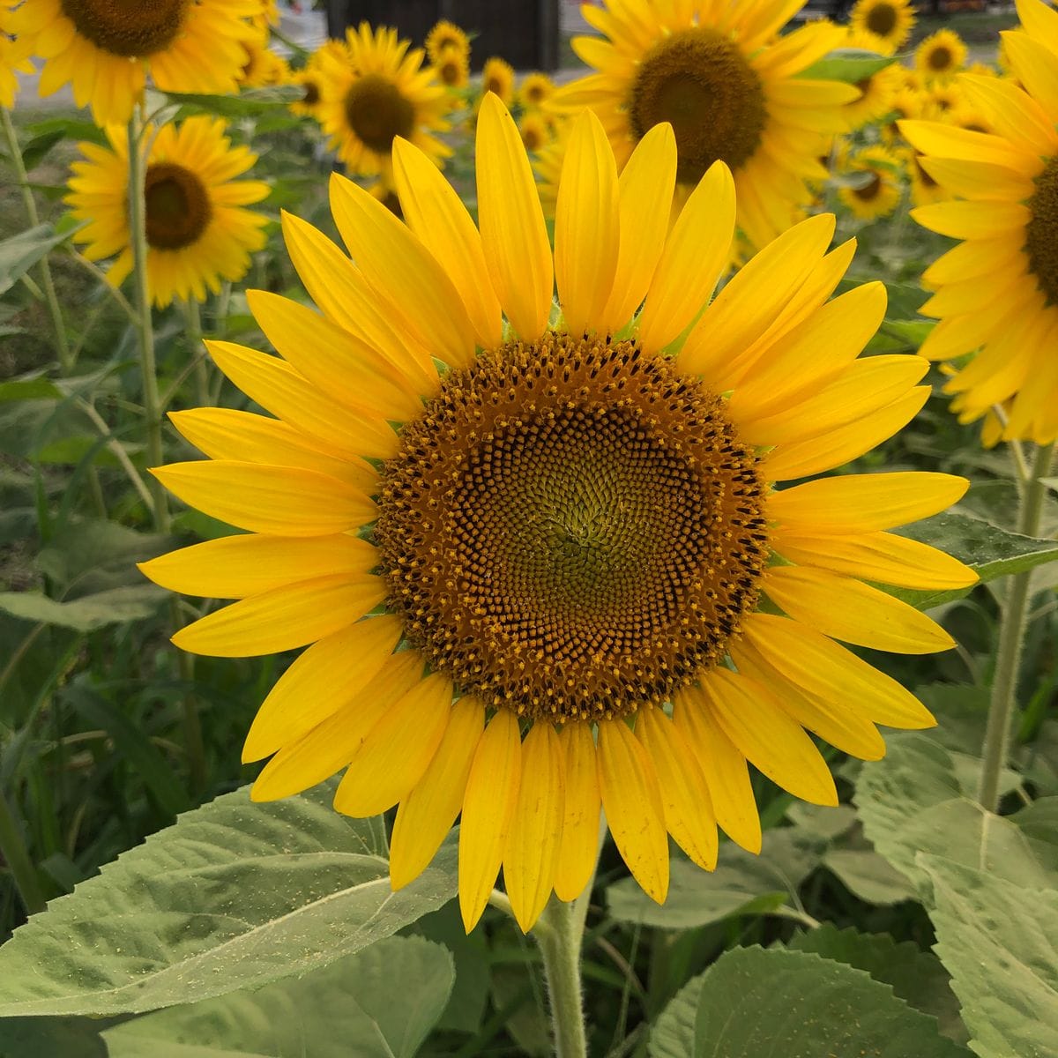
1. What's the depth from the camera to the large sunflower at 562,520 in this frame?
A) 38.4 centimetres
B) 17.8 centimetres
A)
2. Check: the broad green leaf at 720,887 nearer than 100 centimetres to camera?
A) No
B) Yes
B)
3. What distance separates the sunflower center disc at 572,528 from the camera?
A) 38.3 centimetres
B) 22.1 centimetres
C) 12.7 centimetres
A)
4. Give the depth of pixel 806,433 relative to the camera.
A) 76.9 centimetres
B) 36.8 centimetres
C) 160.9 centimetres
B)
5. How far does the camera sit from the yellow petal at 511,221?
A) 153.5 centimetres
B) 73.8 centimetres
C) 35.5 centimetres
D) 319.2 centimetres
C)
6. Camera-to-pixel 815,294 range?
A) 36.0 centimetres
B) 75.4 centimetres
A)
